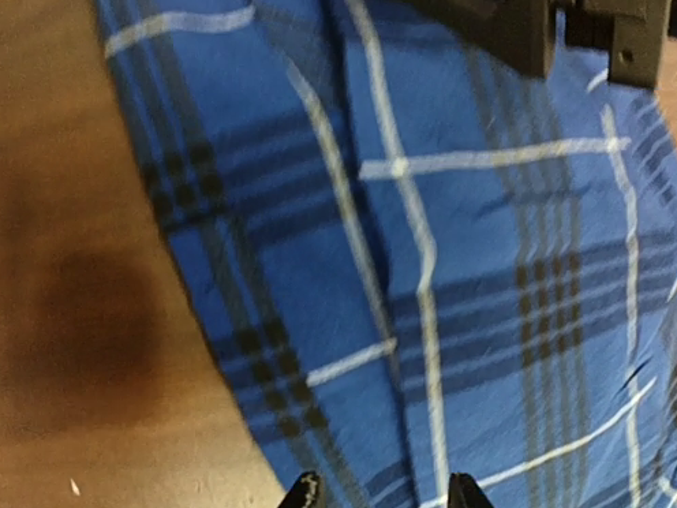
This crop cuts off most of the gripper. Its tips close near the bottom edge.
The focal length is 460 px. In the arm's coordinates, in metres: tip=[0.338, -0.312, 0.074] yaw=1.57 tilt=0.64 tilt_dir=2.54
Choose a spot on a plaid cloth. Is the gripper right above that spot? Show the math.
Plaid cloth: pixel (441, 253)
Going straight down, the gripper lands at: (316, 424)
Gap right in the picture: about 0.043 m
Gap up in the picture: about 0.060 m
Picture right, in the arm's axes = (cos(yaw), sin(yaw)) = (cos(1.57), sin(1.57)) = (0.001, 1.000)
Picture up, in the arm's axes = (-sin(yaw), cos(yaw)) = (-1.000, 0.001)
Move = gap right * picture right + gap up * picture up = 0.043 * (0.001, 1.000) + 0.060 * (-1.000, 0.001) = (-0.060, 0.043) m
Target = tip + move = (0.338, -0.312) + (-0.060, 0.043) = (0.278, -0.269) m
Length of the move = sqrt((-0.060)^2 + 0.043^2) = 0.074 m
Lined up (within 0.02 m)? 0.074 >= 0.02, so no
